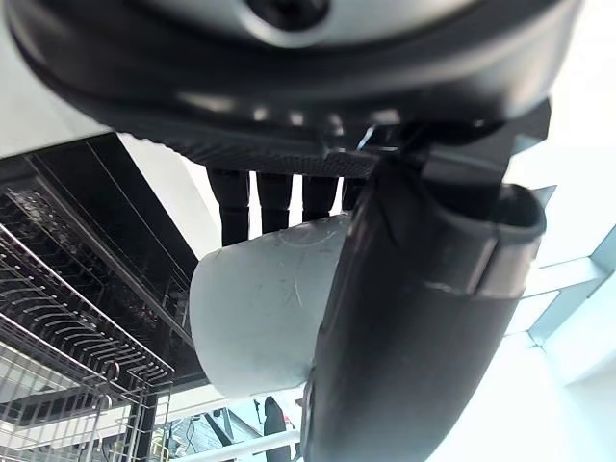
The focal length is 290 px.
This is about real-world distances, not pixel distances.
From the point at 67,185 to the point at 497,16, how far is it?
40.8 centimetres

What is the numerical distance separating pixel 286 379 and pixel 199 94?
3.27 inches

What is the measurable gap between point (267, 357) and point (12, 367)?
2.210 ft

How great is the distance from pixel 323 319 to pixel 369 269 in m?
0.025

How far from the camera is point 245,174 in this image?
0.120 metres

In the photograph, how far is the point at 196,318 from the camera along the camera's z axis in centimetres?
10.3

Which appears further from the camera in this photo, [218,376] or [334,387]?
[218,376]

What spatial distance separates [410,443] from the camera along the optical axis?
6.5 cm

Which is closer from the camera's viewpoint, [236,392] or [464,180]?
[464,180]

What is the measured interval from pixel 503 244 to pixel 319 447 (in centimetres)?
6.7

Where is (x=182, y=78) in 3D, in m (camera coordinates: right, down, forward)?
(-0.023, -0.027, 0.049)

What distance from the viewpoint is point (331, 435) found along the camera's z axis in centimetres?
7.0

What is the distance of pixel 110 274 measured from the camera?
43.2cm

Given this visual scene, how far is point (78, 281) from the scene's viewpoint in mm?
431

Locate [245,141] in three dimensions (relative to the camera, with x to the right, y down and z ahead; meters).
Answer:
(-0.016, -0.021, 0.060)

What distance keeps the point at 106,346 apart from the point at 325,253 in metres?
0.625

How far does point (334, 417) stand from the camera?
6.7cm

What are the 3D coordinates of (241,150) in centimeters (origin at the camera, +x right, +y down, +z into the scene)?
(-2.0, -2.3, 7.4)

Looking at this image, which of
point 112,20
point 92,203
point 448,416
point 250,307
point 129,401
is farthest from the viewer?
point 129,401

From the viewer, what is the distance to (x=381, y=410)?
0.200 ft

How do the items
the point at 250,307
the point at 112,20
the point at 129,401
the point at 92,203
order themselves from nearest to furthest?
the point at 112,20
the point at 250,307
the point at 92,203
the point at 129,401

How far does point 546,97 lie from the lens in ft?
0.168
